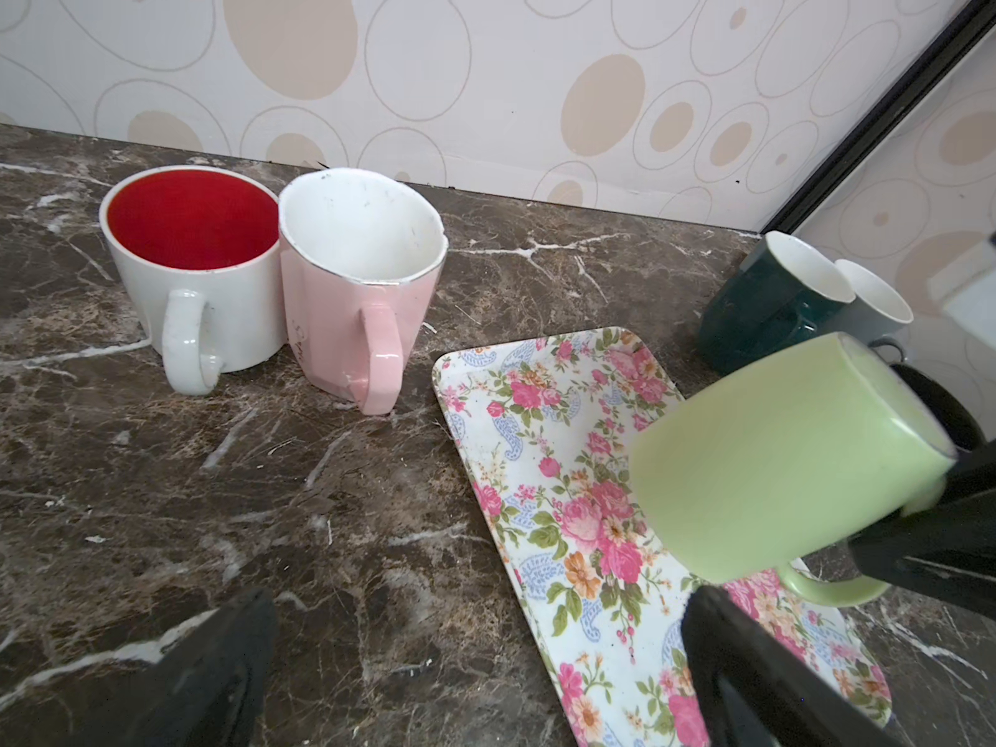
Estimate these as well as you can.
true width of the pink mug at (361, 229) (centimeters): 7.1
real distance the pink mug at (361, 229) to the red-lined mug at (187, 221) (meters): 0.105
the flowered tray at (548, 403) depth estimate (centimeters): 32.4
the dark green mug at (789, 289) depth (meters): 0.342
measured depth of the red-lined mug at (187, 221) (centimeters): 24.9
